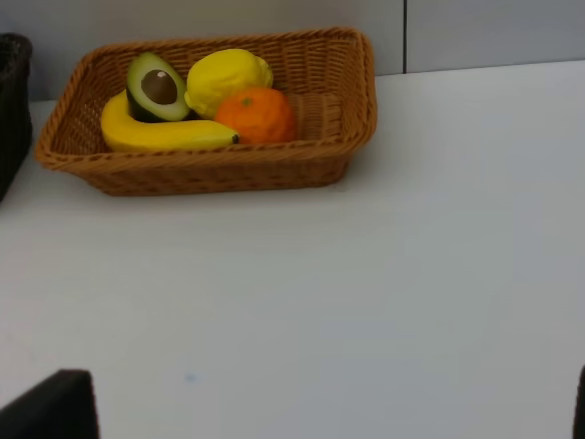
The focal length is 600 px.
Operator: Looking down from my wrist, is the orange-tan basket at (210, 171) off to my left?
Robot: yep
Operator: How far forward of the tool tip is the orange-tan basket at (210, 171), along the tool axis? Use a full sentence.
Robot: Ignoring sideways offset, the orange-tan basket at (210, 171) is ahead of the fingertips along the gripper's axis by 413mm.
